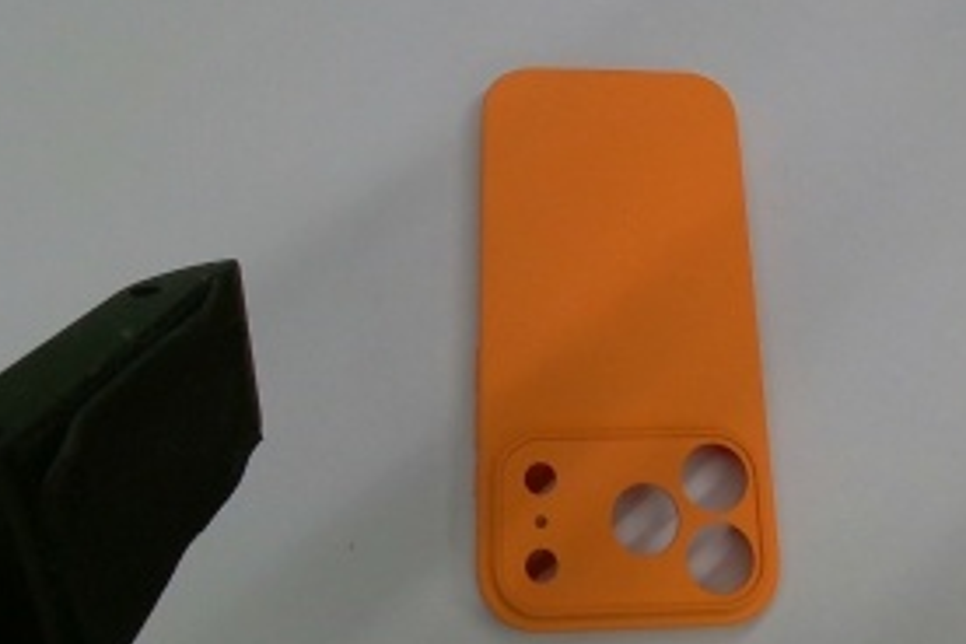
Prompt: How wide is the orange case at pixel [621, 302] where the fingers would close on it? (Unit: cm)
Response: 7.5 cm.

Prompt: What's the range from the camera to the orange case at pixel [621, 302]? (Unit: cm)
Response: 20.4 cm.

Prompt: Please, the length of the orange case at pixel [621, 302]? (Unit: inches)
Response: 6.0 in.

